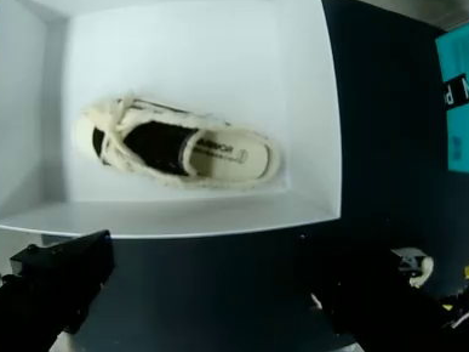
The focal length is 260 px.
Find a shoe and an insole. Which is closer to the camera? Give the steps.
Shoe: pixel (176, 146), depth ≈ 27.3 cm
Insole: pixel (227, 154), depth ≈ 31.6 cm
Compare the depths: 27.3 < 31.6
Closer: shoe
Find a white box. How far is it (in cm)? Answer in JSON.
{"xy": [202, 24], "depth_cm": 34.0}
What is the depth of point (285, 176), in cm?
34.4
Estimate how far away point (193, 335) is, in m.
0.349
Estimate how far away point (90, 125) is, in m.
0.280
